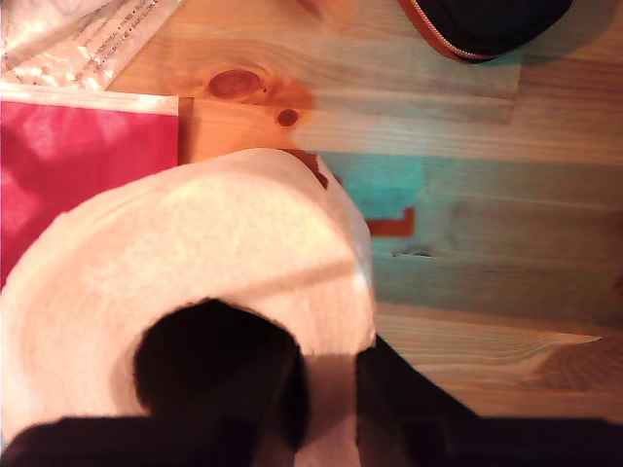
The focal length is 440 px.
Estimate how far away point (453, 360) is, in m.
0.329
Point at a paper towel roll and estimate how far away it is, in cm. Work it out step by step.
Position in the image: (243, 229)
Edge pixels: (7, 284), (373, 314)
Size in pixels = sqrt((373 - 7)^2 + (314 - 284)^2) = 367 px
Real size ≈ 8.4 cm
Distance = focal length * real size / size in pixels = 440 * 8.4 / 367 = 10.1 cm
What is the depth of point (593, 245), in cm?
31.0
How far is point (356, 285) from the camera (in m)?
0.099
